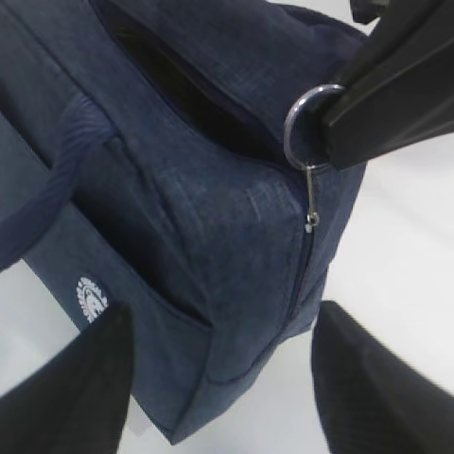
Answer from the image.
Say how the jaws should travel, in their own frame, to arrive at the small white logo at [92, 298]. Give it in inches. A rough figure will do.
left: 2 / down: 2 / forward: 4
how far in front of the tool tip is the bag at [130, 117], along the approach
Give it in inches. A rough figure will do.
2
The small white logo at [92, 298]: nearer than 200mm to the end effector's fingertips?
yes
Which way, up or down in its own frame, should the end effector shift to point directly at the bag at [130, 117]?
up
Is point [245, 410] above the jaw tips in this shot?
no
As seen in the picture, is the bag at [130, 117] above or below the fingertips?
above
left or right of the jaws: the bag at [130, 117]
left
